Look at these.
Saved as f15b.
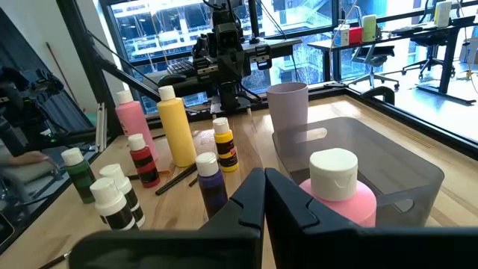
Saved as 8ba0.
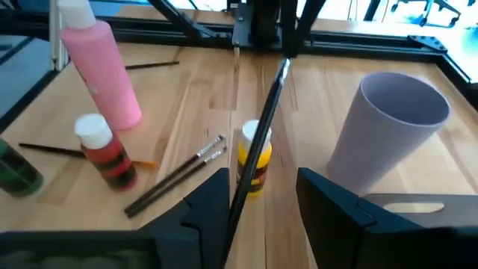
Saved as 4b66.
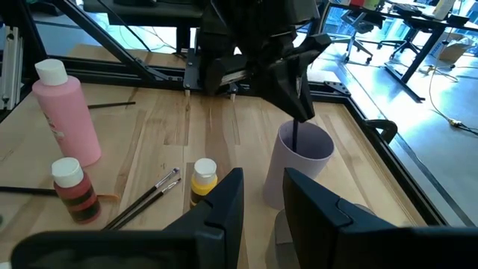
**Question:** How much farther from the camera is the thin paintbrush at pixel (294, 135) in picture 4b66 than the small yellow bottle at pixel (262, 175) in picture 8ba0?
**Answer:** 86 mm.

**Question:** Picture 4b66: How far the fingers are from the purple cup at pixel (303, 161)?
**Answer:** 198 mm.

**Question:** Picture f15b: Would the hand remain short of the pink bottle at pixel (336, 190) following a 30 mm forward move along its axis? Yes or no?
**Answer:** No.

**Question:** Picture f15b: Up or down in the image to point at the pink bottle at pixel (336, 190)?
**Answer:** Down.

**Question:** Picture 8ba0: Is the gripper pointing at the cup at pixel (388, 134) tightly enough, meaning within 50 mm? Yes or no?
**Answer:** No.

